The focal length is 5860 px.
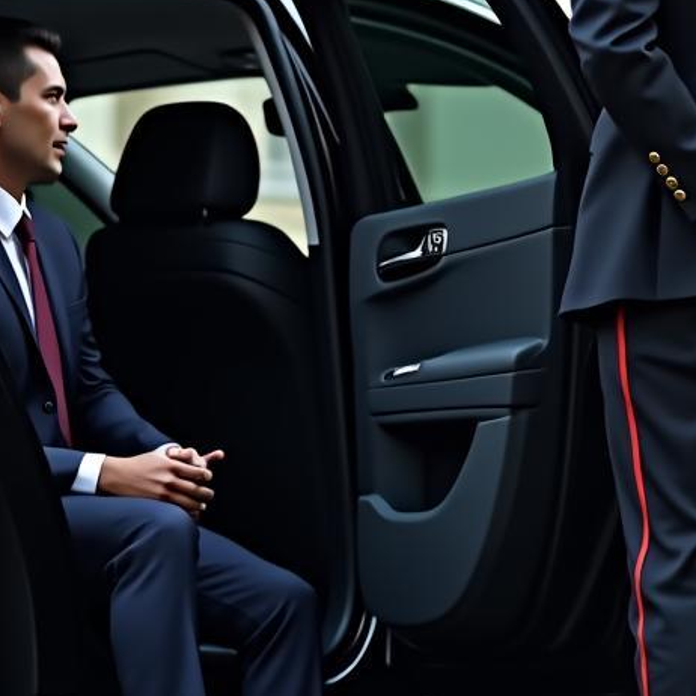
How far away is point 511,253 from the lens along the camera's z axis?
9.36 m

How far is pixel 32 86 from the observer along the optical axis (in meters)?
9.85

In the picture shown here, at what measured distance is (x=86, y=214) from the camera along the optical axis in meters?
11.4

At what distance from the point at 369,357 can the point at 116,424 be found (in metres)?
0.44

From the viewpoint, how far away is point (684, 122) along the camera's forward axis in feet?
27.2

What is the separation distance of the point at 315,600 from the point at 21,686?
74 centimetres

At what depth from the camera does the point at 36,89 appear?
9.85m

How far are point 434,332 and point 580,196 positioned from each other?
1.88ft

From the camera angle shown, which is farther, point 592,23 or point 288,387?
point 288,387

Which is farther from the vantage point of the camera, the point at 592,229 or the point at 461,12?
the point at 461,12

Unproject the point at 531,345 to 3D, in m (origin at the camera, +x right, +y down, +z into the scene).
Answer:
(0.29, 0.00, 9.21)

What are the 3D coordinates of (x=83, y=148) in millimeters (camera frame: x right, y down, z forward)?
(-523, -395, 11593)

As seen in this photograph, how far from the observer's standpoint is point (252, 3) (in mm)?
10188

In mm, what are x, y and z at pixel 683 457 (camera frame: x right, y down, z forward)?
(481, 157, 8399)

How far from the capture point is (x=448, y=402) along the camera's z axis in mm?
9452

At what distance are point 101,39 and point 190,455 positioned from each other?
1.81 meters

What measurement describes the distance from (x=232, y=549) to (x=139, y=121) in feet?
3.70

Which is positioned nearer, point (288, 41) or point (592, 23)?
point (592, 23)

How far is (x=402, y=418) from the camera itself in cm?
964

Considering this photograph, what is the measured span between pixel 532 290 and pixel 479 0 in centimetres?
110

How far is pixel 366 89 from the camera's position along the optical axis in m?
10.1
